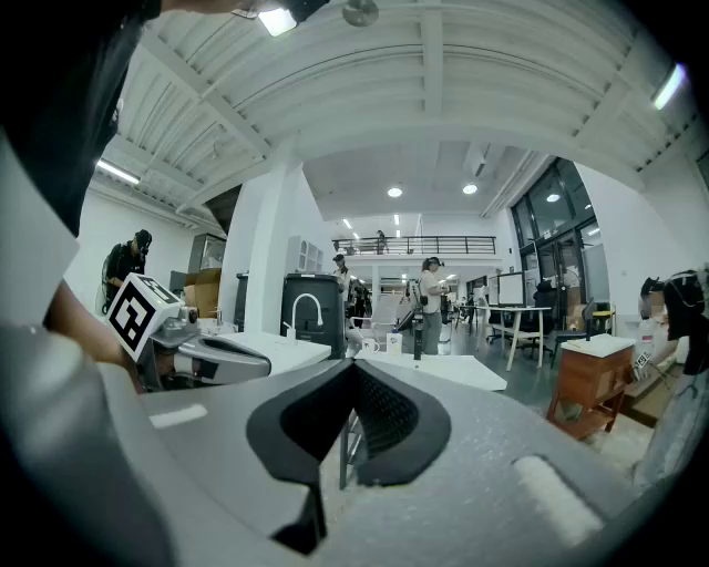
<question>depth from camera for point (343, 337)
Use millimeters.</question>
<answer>Estimated at 1764mm.</answer>
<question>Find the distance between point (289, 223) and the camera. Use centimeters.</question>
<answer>Approximately 153.2cm.</answer>
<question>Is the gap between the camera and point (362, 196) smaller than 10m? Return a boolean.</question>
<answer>True</answer>
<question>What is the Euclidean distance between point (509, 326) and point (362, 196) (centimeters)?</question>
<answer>~624.1cm</answer>
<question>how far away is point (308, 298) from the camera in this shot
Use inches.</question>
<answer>I'd estimate 58.6in.</answer>
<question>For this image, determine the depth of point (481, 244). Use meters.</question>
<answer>5.669m, roughly.</answer>
